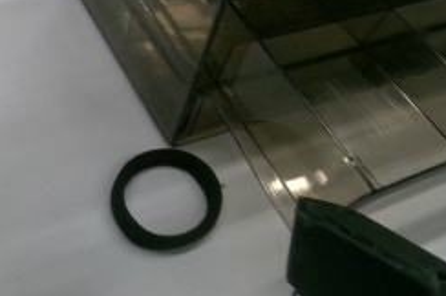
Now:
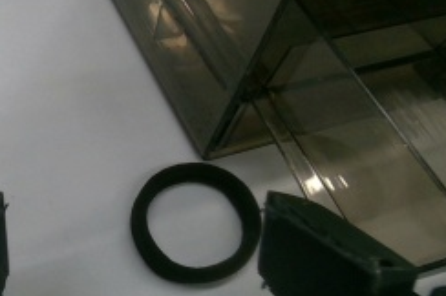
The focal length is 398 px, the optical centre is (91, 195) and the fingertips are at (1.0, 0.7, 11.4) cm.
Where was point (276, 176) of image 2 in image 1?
[236, 159]
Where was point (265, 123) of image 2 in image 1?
[220, 113]
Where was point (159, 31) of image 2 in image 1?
[130, 38]
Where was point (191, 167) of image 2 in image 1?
[161, 152]
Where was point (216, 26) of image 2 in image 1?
[176, 32]
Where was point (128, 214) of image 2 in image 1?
[108, 195]
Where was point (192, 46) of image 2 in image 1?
[157, 49]
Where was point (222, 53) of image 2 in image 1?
[181, 54]
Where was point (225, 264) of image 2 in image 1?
[193, 231]
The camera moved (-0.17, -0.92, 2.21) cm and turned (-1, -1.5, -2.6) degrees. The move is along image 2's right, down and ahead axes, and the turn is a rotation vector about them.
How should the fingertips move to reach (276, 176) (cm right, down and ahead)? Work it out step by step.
Match in image 1: (236, 159)
Lens distortion: small
With the camera's turn undone = (236, 159) rotated by (1, 1.5, 2.6) degrees = (250, 159)
Disparity in x = 250 - 276 = -26 px
Pixels from centre = 250 - 91 = 159 px
Depth = (focal length × move right - pixels from centre × move ahead) / disparity = (398 × (-0.17) - 159 × 2.21) / (-26) = (-67.66 - 351.39) / (-26) = -419.05 / (-26) = 16.1 cm
Right of the camera = (x - centre x) × depth / focal length = (276 - 91) × 16.1 / 398 = 7.5 cm
Down from the camera = (y - centre y) × depth / focal length = (176 - 195) × 16.1 / 398 = -0.8 cm
From the fingertips = (right, down, depth) - fingertips = (7.5, -0.8, 16.1) - (1.0, 0.7, 11.4) = (6.5, -1.5, 4.7) cm
Between the fingers? no
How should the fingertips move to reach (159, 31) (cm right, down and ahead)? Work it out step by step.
Match in image 1: (130, 38)
Lens distortion: small, but the parallax is too slight for a reliable depth
Depth by eye ≈ 16.0 cm
Right of the camera = (x - centre x) × depth / focal length = (159 - 91) × 16.0 / 398 = 2.7 cm
Down from the camera = (y - centre y) × depth / focal length = (31 - 195) × 16.0 / 398 = -6.6 cm
From the fingertips = (right, down, depth) - fingertips = (2.7, -6.6, 16.0) - (1.0, 0.7, 11.4) = (1.7, -7.3, 4.6) cm
Between the fingers? no
